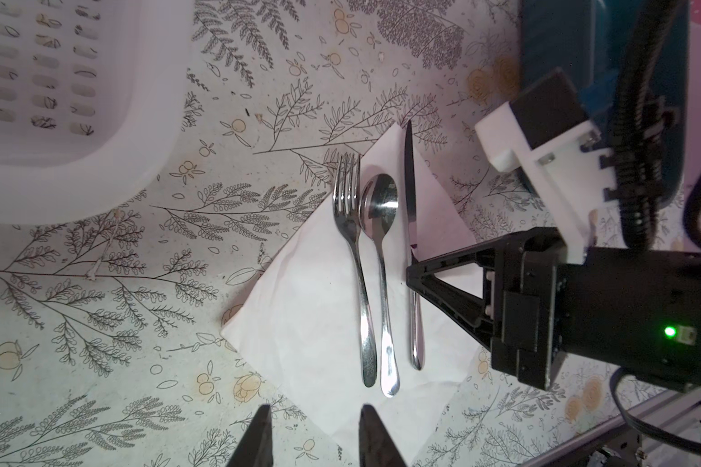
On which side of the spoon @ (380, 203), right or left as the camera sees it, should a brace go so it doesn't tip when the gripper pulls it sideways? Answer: left
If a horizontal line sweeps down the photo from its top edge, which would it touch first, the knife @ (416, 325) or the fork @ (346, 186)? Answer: the fork
